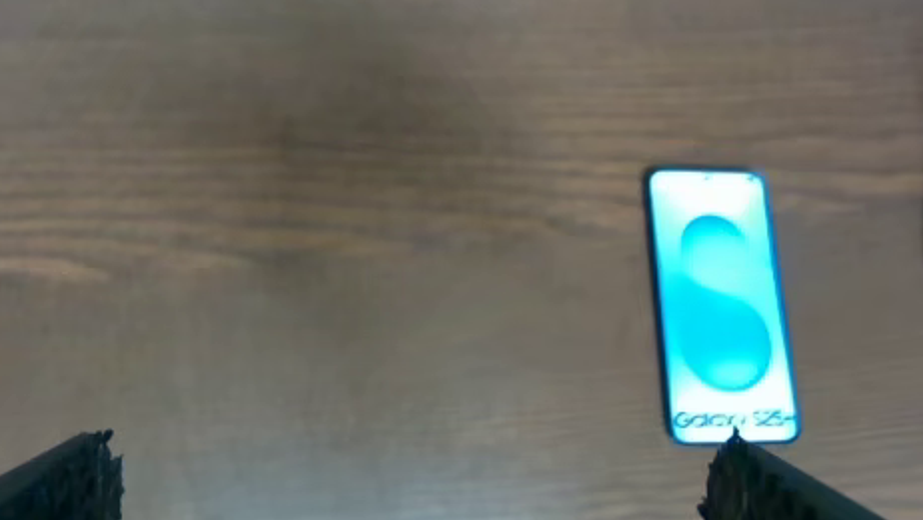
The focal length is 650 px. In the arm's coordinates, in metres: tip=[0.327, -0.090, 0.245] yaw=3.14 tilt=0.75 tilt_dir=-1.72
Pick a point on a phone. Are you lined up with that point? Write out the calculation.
Phone: pixel (714, 253)
Where the gripper would land if it went straight down: (350, 443)
Offset right in the picture ≈ 0.206 m
Offset up in the picture ≈ 0.106 m
Picture right, in the arm's axes = (cos(yaw), sin(yaw)) = (cos(3.14), sin(3.14)) = (-1.000, 0.002)
Picture up, in the arm's axes = (-sin(yaw), cos(yaw)) = (-0.002, -1.000)
Move = offset right · picture right + offset up · picture up = 0.206 · (-1.000, 0.002) + 0.106 · (-0.002, -1.000) = (-0.206, -0.106) m
Target = tip + move = (0.327, -0.090) + (-0.206, -0.106) = (0.121, -0.196) m
Distance to move = √((-0.206)² + (-0.106)²) = 0.232 m
Lined up (within 0.02 m)? 0.232 ≥ 0.02, so no
